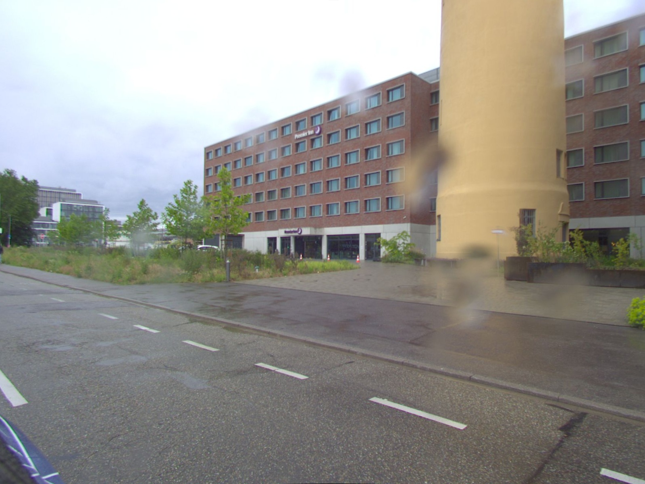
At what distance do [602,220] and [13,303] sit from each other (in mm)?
39377

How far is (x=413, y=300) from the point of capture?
36.4 ft

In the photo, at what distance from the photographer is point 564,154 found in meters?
26.3

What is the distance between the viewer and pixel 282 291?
43.4ft

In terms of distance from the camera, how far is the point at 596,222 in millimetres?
33876

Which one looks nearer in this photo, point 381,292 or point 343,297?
point 343,297

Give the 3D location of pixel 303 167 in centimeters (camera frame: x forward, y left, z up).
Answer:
(5575, 259, 1004)

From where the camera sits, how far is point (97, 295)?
39.5 ft

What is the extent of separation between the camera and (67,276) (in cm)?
1826

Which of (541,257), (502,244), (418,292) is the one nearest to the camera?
(418,292)

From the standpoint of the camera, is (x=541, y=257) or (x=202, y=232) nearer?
(x=541, y=257)

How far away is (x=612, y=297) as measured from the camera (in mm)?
10372

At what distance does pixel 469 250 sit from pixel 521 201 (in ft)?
14.2

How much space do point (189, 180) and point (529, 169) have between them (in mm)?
23131

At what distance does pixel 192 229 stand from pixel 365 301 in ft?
66.8

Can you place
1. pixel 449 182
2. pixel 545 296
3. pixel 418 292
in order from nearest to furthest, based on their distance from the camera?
pixel 545 296 < pixel 418 292 < pixel 449 182

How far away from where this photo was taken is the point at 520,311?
948 centimetres

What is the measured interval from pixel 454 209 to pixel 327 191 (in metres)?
26.6

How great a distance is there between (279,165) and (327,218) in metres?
13.0

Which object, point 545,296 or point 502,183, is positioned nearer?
point 545,296

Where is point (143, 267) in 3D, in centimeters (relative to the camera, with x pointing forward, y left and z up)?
(1890, 826, -114)

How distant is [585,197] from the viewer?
1357 inches

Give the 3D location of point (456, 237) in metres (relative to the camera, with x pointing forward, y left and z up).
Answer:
(27.21, -9.20, 0.28)
